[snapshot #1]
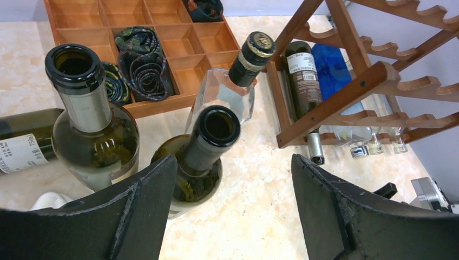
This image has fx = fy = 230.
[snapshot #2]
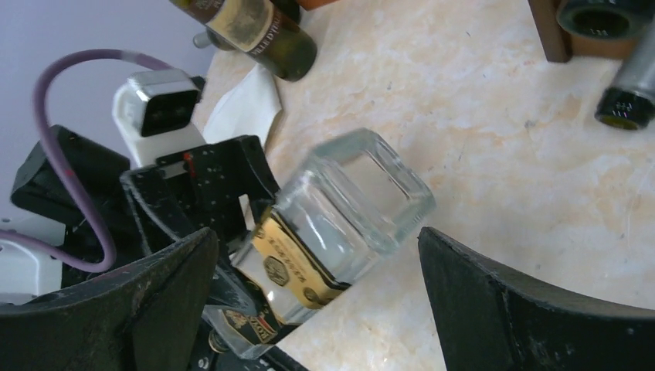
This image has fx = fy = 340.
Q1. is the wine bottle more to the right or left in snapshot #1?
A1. Left.

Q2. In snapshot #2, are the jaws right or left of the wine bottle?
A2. Left.

